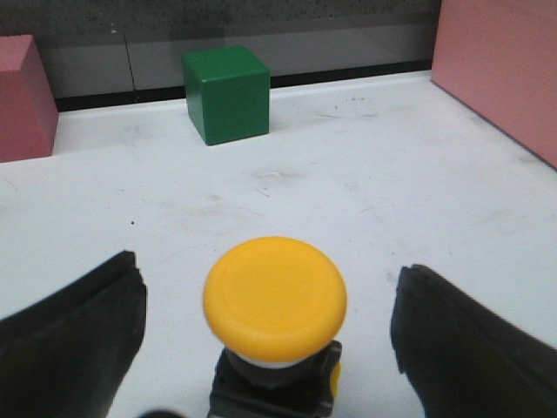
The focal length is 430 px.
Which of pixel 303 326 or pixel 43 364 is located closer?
pixel 43 364

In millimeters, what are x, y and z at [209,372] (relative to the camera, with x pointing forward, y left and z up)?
(172, 28, -73)

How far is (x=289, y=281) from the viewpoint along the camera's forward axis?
11.2 cm

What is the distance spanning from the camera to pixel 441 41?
36.7 centimetres

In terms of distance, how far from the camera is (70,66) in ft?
1.07

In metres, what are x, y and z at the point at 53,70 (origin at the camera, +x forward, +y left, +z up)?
(0.323, 0.170, 0.090)

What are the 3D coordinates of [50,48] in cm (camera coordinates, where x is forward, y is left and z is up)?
(31.0, 16.4, 10.2)

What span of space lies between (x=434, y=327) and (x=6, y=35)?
324mm

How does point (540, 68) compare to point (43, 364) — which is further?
point (540, 68)

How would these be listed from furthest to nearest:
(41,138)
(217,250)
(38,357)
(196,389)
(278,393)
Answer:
(41,138) > (217,250) > (196,389) > (278,393) > (38,357)

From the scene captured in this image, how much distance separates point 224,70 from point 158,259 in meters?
0.13

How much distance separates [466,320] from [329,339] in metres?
0.03

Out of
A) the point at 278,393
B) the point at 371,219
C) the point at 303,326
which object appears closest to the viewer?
the point at 303,326

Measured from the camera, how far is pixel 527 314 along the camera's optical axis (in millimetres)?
199

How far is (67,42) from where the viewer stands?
1.023 feet

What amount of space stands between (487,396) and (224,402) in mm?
80

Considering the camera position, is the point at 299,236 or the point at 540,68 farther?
the point at 540,68

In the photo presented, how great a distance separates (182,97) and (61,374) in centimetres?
31.4

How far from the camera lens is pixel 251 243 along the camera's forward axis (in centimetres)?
12.2

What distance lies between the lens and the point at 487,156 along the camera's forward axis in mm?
303

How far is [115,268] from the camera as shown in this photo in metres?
0.10

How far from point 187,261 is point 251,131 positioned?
0.12 meters

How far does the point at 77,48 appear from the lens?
1.042 feet
